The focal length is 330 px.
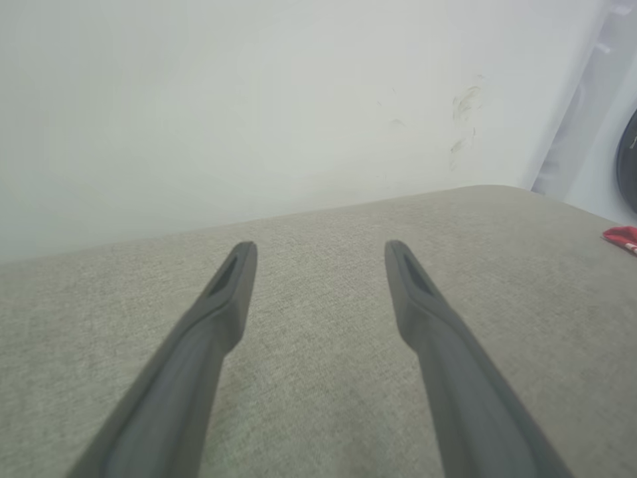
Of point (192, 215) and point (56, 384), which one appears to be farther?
point (192, 215)

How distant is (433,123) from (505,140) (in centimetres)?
27.0

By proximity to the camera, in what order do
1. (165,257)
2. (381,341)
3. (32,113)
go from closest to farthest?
(381,341) → (165,257) → (32,113)

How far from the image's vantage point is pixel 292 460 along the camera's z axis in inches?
4.87

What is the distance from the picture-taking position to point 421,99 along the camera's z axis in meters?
0.58

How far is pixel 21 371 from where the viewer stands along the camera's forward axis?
0.481 ft

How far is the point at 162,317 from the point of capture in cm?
18.4

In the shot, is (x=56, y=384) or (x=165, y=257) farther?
(x=165, y=257)

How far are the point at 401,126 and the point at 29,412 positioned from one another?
1.952 feet

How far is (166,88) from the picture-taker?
36.1cm

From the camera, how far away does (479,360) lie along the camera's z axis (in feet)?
0.21

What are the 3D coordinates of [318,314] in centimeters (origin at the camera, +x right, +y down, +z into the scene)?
(0.0, 4.4, 19.6)

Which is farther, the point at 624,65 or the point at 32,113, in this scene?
the point at 624,65

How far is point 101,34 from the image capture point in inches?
12.15

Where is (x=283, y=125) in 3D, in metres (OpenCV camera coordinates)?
(-0.049, -0.162, 0.460)

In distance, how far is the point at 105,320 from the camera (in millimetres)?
179

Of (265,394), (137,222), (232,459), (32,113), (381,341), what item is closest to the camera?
(232,459)

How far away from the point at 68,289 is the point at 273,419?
0.515 ft

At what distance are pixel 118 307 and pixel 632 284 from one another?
401 millimetres

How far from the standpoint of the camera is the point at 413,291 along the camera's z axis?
80 mm

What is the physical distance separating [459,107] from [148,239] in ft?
2.04

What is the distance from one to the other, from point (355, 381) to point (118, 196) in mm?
357

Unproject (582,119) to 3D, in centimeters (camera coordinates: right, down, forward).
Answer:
(69.8, -31.6, 80.7)
